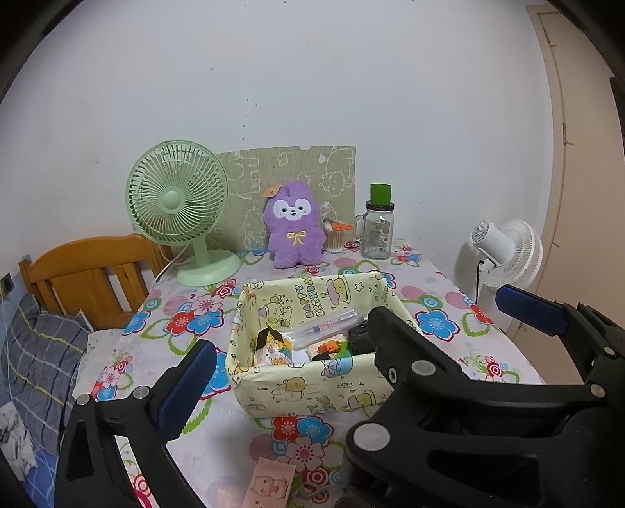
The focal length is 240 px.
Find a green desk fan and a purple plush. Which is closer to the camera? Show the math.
Green desk fan: at (178, 203), depth ≈ 37.4 cm
Purple plush: at (295, 231), depth ≈ 54.9 cm
Comparison: 37.4 < 54.9
Closer: green desk fan
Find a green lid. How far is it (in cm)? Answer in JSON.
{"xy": [381, 194], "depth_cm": 53.0}
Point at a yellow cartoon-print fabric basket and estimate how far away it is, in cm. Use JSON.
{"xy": [313, 387], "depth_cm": 20.6}
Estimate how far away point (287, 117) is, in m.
0.527
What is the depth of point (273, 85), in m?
0.476
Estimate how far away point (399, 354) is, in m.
0.075
